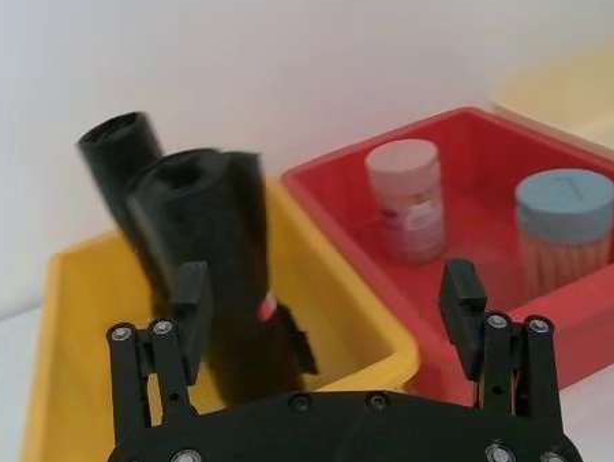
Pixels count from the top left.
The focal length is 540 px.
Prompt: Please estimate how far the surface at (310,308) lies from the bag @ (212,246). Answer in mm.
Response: 177mm

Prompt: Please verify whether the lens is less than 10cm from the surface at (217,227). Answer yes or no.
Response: No

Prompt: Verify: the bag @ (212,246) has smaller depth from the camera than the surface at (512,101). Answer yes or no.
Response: Yes

